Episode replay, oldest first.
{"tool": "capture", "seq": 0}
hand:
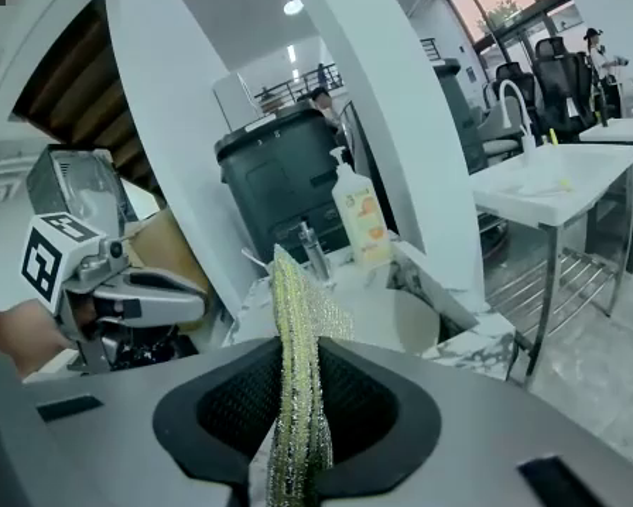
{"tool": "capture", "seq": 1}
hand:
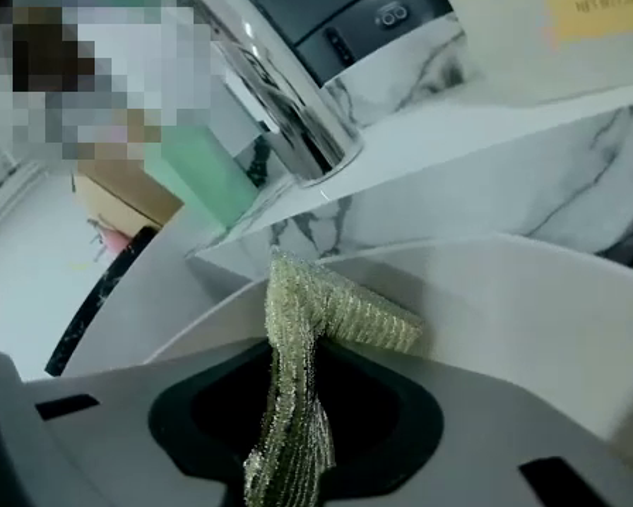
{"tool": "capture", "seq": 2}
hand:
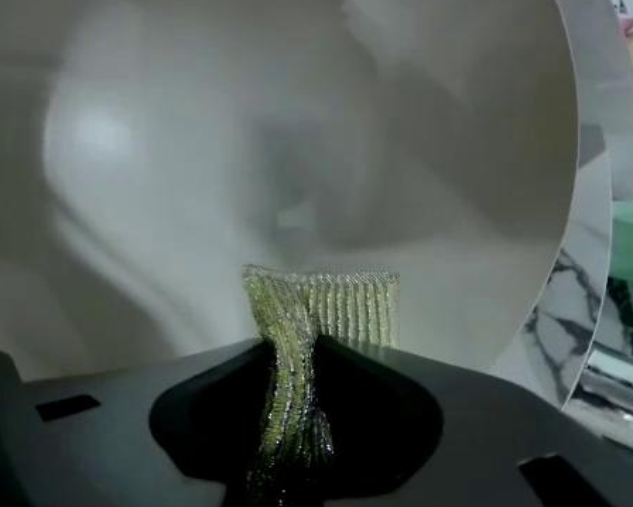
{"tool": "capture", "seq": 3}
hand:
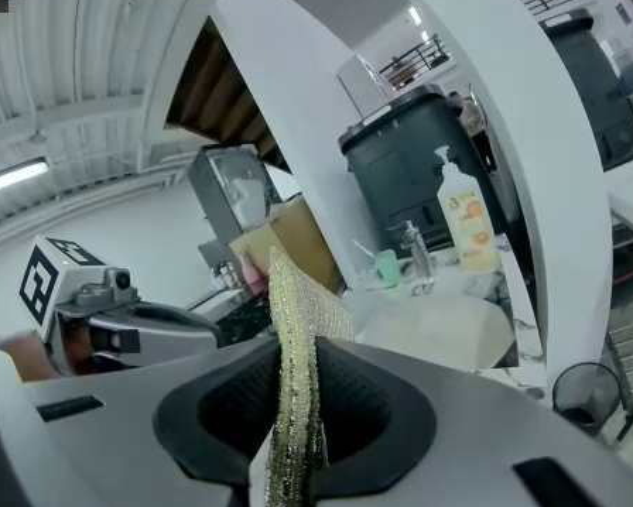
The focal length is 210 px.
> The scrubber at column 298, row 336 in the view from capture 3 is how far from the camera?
100 millimeters.
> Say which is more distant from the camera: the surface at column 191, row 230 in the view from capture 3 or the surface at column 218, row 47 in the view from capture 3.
The surface at column 191, row 230 in the view from capture 3.
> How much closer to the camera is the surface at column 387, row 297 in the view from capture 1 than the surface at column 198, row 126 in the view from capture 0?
966 millimeters.
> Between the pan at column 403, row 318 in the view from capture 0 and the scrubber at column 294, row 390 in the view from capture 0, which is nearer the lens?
The scrubber.
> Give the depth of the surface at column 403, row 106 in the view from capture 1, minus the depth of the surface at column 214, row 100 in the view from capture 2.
30 millimeters.
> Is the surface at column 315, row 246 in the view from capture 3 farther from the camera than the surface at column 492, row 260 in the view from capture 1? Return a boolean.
True
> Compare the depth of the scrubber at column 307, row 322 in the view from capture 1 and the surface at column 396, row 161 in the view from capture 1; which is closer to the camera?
The surface at column 396, row 161 in the view from capture 1.
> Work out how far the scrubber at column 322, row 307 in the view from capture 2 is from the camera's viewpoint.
111 millimeters.
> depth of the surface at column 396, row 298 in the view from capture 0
511 millimeters.
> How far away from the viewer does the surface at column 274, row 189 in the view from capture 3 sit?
1985 millimeters.
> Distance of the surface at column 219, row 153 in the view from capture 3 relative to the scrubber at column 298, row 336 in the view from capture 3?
1987 millimeters.
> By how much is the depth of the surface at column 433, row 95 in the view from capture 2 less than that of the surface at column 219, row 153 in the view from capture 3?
1561 millimeters.
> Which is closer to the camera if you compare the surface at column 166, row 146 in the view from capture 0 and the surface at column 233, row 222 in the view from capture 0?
The surface at column 166, row 146 in the view from capture 0.
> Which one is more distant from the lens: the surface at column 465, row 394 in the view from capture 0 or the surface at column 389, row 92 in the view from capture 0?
The surface at column 389, row 92 in the view from capture 0.
